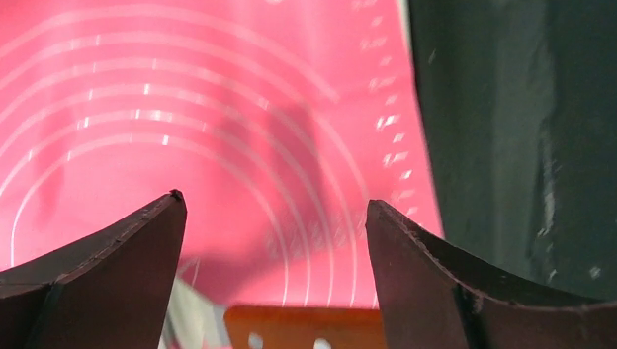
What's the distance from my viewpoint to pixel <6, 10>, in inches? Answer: 7.3 in
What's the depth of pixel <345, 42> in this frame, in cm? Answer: 20.0 cm
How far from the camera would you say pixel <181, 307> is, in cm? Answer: 22.5 cm
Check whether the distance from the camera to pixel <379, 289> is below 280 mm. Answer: Yes
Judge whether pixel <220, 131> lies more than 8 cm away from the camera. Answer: Yes
